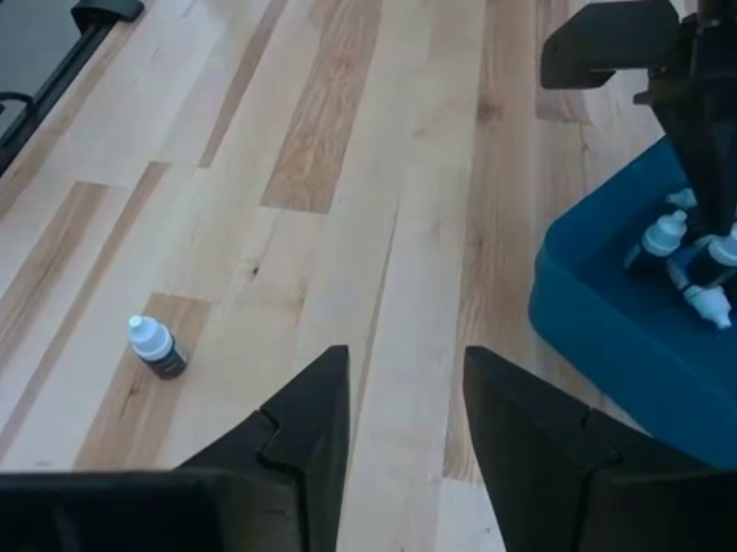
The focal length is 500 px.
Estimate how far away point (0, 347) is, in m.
0.28
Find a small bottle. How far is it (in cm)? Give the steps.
Pixel: (659, 243)
Edge pixels: (635, 272), (684, 211)
Size in pixels = √((684 − 635)² + (272 − 211)²) = 78 px
Real size ≈ 4.2 cm
Depth = focal length × real size ÷ size in pixels = 500 × 4.2 ÷ 78 = 26.9 cm
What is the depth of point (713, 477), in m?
0.04
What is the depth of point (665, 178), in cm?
30.4
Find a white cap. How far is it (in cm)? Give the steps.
Pixel: (151, 339)
Edge pixels: (129, 338), (172, 338)
Size in pixels = 172 − 129 = 43 px
Real size ≈ 2.0 cm
Depth = focal length × real size ÷ size in pixels = 500 × 2.0 ÷ 43 = 23.3 cm
